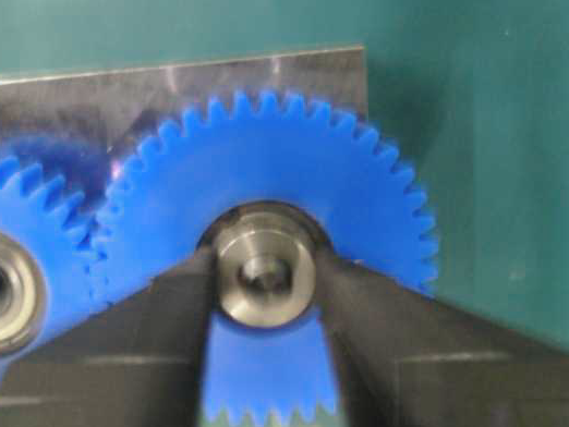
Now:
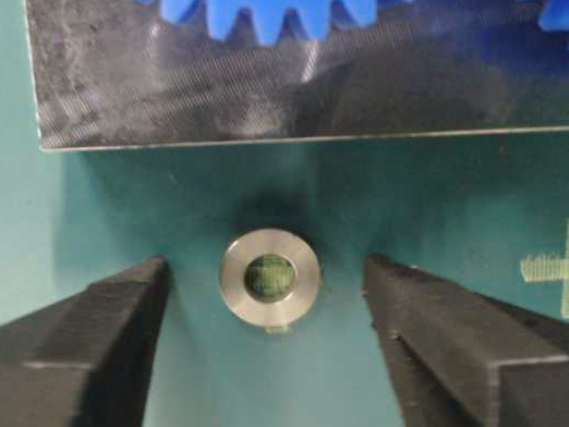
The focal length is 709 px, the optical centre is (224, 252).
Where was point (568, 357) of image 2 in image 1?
on the gripper
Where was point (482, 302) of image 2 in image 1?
on the gripper
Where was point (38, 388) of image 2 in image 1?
on the gripper
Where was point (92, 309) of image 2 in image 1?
on the gripper
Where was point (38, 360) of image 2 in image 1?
on the gripper
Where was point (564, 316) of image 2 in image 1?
out of view
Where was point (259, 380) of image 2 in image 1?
out of view
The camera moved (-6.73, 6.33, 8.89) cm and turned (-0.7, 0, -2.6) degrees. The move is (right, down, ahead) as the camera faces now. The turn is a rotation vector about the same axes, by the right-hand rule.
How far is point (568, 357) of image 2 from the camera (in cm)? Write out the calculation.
Same point in image 1: it moves with the camera, so can't triangulate
Depth by eye: about 9.2 cm
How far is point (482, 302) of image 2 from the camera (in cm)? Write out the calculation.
Same point in image 1: it moves with the camera, so can't triangulate
Depth by eye: about 11.5 cm
